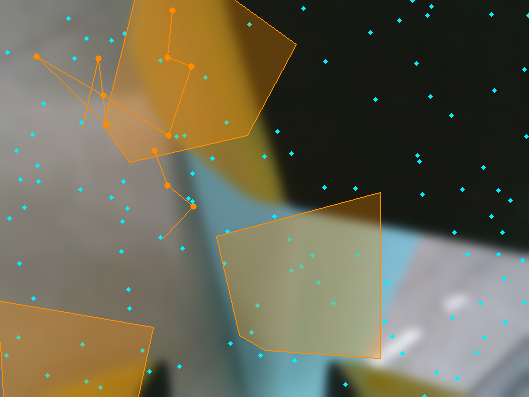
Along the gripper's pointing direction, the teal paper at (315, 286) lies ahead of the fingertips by 3.3 centimetres.
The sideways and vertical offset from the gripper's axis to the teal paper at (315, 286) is 2.0 centimetres to the right and 0.3 centimetres up.
